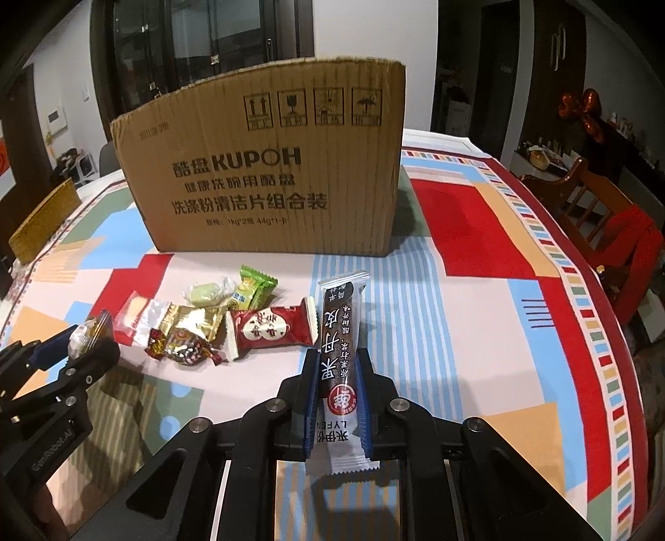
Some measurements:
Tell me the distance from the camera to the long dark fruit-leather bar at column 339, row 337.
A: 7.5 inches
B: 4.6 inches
B
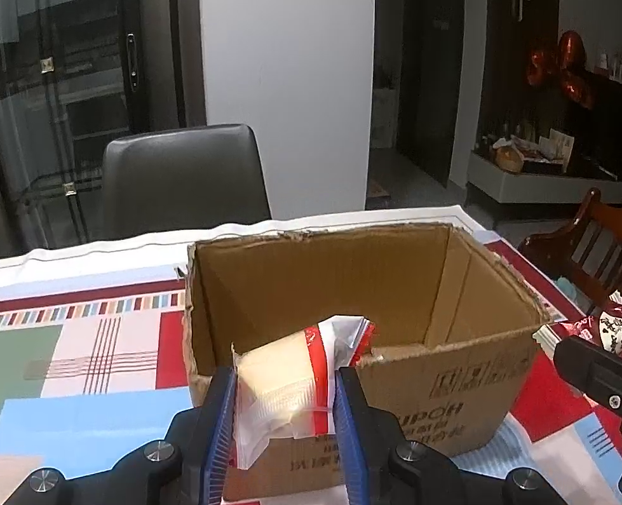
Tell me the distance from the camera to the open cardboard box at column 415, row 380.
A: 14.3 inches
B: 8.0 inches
B
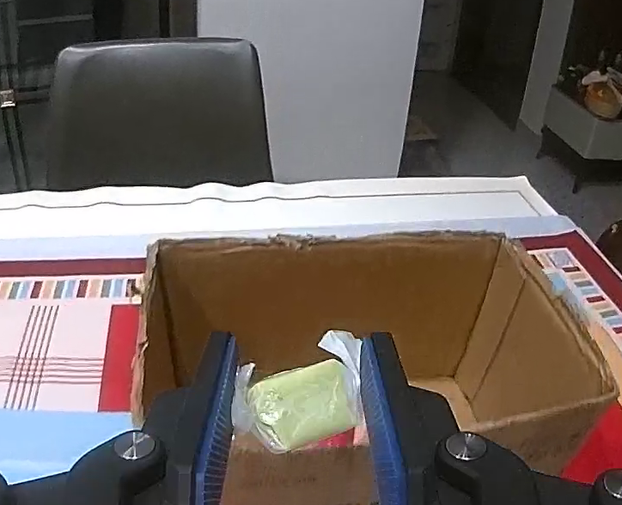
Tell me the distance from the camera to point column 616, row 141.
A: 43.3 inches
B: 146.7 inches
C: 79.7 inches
C
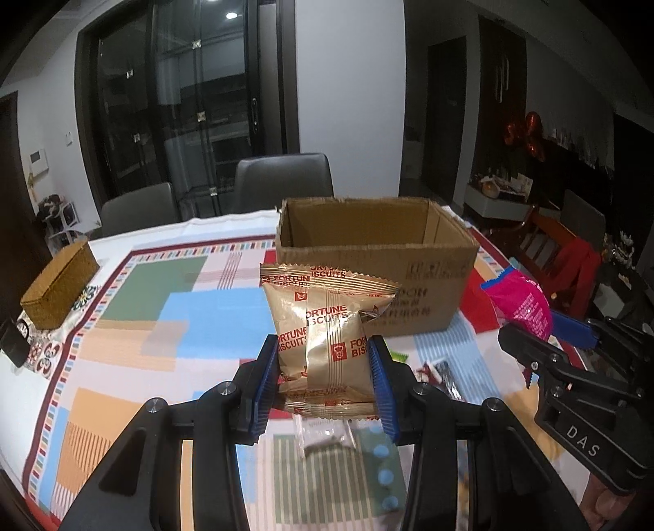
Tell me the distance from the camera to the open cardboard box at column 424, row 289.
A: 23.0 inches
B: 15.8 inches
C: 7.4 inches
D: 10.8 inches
D
